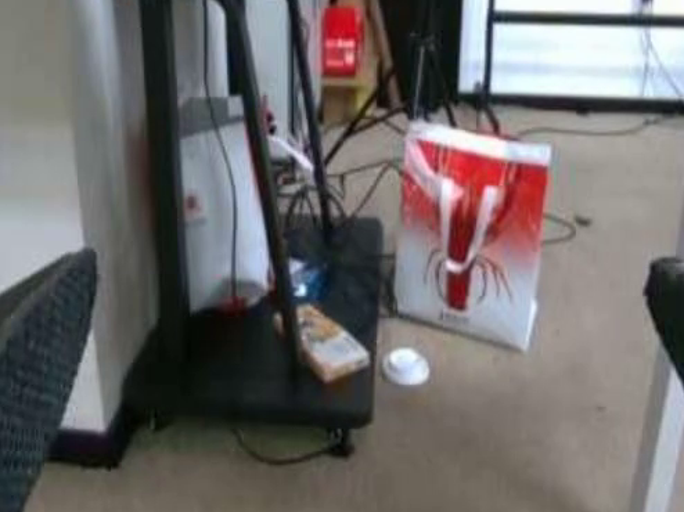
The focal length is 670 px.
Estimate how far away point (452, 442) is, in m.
1.136
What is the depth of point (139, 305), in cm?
119.0
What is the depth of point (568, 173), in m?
2.213
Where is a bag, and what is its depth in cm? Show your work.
Location: (474, 187)
Edge pixels: (400, 229), (540, 242)
Apparent span = sqrt((540 - 400)^2 + (242 - 229)^2) = 141 px
Physical span: about 27.8 cm
Depth = focal length * physical span / apparent span = 670 * 27.8 / 141 = 132.1 cm
